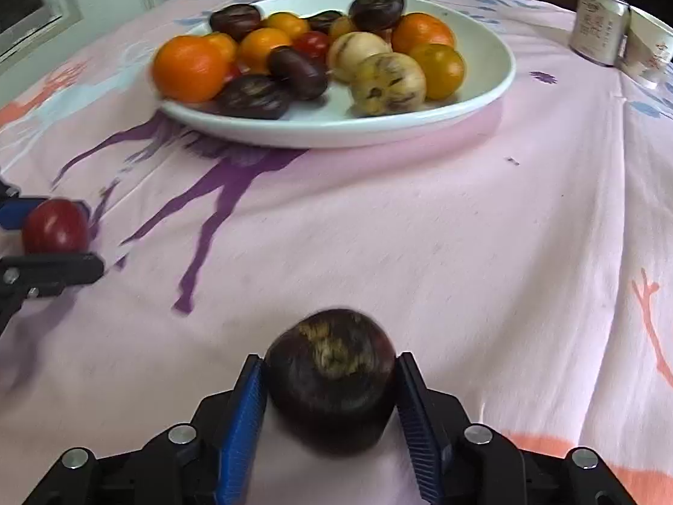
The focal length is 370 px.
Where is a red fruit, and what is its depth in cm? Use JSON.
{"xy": [54, 228], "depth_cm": 13.8}
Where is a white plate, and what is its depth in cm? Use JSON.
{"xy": [339, 127], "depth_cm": 15.3}
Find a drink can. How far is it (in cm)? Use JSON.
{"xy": [601, 13], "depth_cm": 25.0}
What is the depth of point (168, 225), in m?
0.17
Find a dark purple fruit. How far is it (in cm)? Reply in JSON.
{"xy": [329, 381], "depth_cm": 10.4}
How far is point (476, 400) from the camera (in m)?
0.12
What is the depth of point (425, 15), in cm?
20.9
